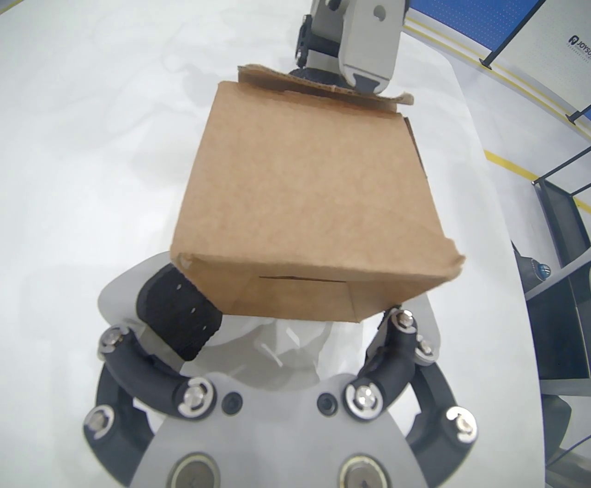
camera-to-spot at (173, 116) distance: 17.0 centimetres
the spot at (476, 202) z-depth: 24.0 centimetres
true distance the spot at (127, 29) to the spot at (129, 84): 9.0 centimetres
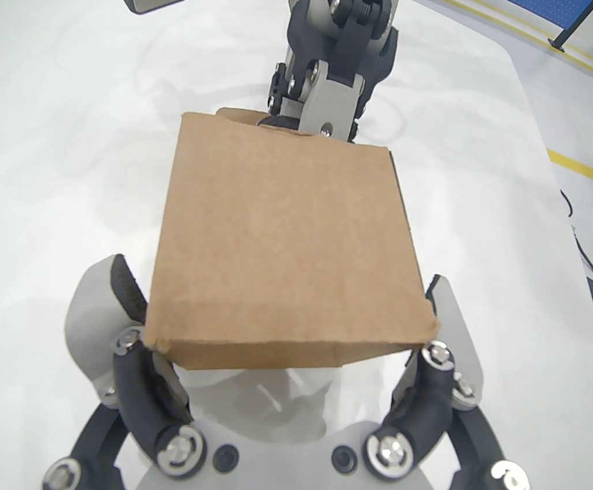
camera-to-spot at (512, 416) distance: 15.7 centimetres
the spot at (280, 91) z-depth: 15.4 centimetres
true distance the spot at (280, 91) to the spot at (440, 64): 31.7 centimetres
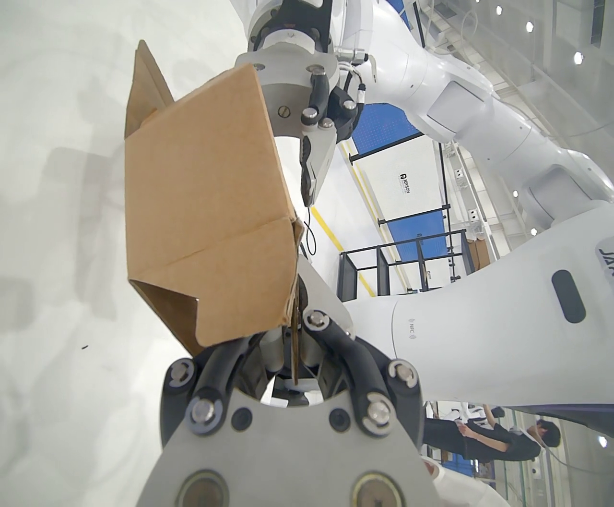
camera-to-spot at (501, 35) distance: 376.8 centimetres
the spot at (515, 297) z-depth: 30.5 centimetres
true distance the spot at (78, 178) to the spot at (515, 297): 52.9 centimetres
